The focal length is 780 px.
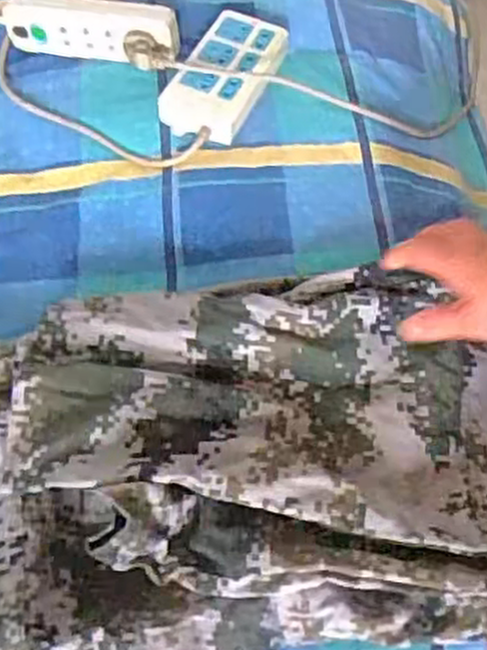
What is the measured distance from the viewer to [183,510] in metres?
0.578

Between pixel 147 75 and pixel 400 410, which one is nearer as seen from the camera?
pixel 400 410

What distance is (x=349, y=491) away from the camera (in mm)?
549

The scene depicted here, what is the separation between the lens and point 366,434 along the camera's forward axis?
0.593 m

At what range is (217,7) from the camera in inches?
32.09

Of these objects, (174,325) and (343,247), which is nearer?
(174,325)

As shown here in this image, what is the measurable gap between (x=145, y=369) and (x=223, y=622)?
0.187 m

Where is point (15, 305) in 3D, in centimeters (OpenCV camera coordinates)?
(-19.5, -1.8, 69.5)

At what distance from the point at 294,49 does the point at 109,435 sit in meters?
0.454

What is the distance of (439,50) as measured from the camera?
84.5cm

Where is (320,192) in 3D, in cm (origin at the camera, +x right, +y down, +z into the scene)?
(7.1, -12.2, 71.0)

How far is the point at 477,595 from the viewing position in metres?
0.503

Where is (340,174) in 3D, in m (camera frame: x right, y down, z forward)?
(0.091, -0.141, 0.720)

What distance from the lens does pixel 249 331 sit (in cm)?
60.8

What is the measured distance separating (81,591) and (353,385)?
24.6cm

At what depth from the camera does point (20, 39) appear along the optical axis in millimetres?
799

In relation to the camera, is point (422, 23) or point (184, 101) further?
point (422, 23)

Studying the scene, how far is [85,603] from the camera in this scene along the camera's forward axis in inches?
21.89

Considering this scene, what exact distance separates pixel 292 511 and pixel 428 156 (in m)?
0.403

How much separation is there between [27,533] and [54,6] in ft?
1.620

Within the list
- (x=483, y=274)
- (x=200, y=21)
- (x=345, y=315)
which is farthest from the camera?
(x=200, y=21)

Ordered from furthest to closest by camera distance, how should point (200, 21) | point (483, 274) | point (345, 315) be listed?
point (200, 21) > point (345, 315) > point (483, 274)

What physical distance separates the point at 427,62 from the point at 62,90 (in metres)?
0.385
